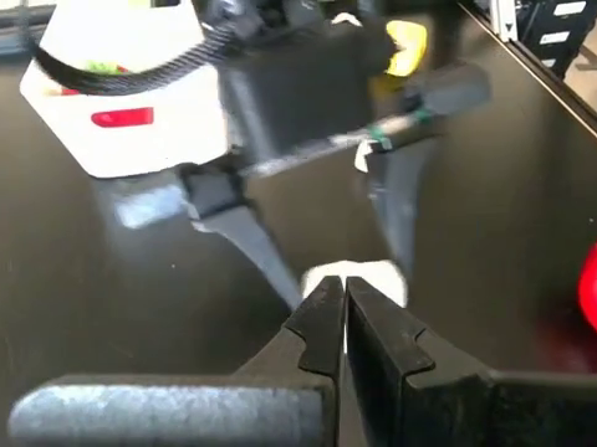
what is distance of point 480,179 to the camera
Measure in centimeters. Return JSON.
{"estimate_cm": 32.5}
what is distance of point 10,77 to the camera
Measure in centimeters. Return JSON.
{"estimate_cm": 42.2}
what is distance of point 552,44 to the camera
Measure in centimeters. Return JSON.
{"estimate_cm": 58.8}
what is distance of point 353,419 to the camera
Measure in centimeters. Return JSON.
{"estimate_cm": 21.8}
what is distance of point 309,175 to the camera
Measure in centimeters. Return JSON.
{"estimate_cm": 33.0}
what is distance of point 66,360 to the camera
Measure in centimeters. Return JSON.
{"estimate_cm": 24.1}
